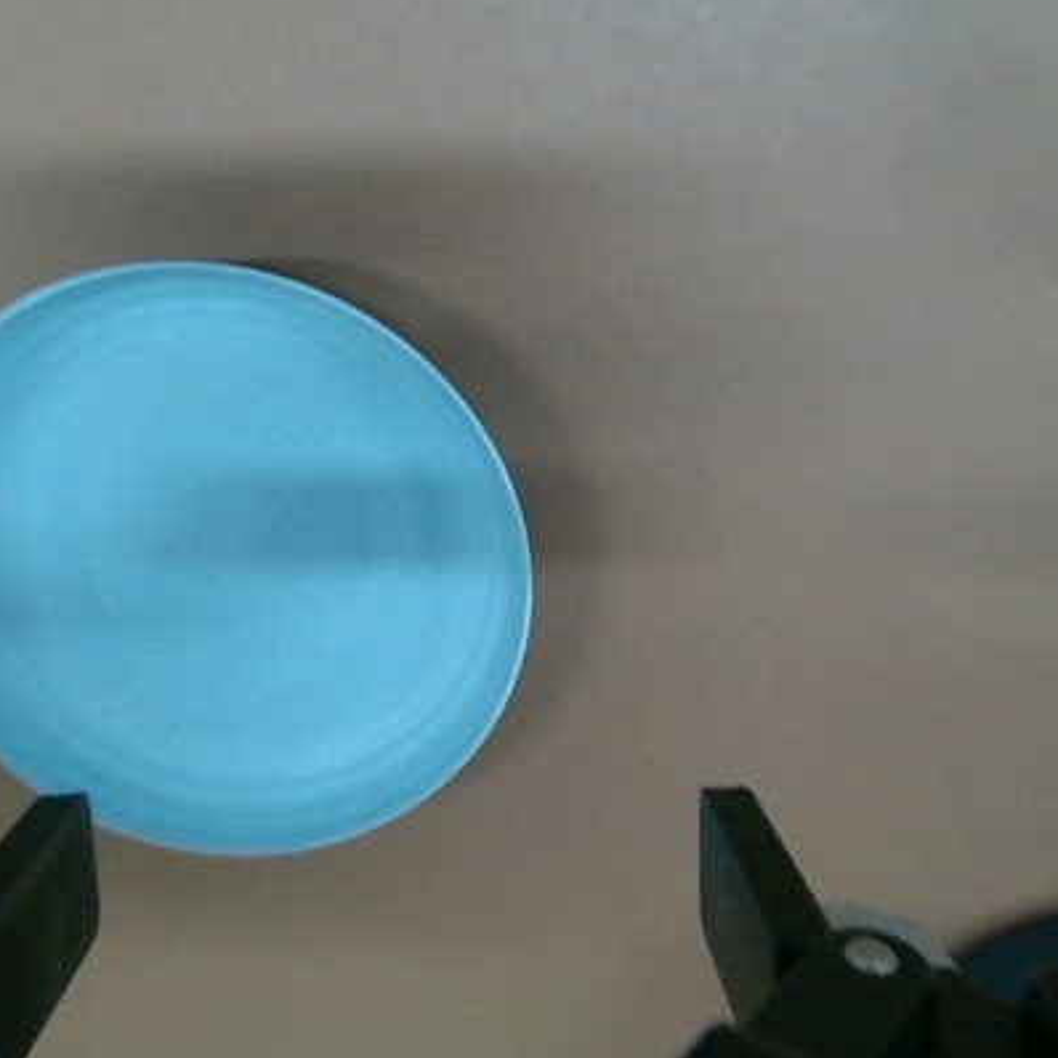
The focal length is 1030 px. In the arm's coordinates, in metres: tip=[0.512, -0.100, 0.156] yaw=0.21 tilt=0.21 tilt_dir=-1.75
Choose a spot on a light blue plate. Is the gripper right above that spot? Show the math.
Light blue plate: at (211, 570)
Spot straight below the gripper: (470, 462)
Error right in the image: about -0.085 m
Error up in the image: about -0.038 m
Image right, in the arm's axes = (cos(yaw), sin(yaw)) = (cos(0.21), sin(0.21)) = (0.978, 0.208)
Image up, in the arm's axes = (-sin(yaw), cos(yaw)) = (-0.208, 0.978)
Move = error right * image right + error up * image up = -0.085 * (0.978, 0.208) + (-0.038) * (-0.208, 0.978) = (-0.075, -0.055) m
Target = tip + move = (0.512, -0.100) + (-0.075, -0.055) = (0.437, -0.155) m
Distance to move = sqrt((-0.075)^2 + (-0.055)^2) = 0.093 m
Lined up (within 0.02 m)? 0.093 >= 0.02, so no
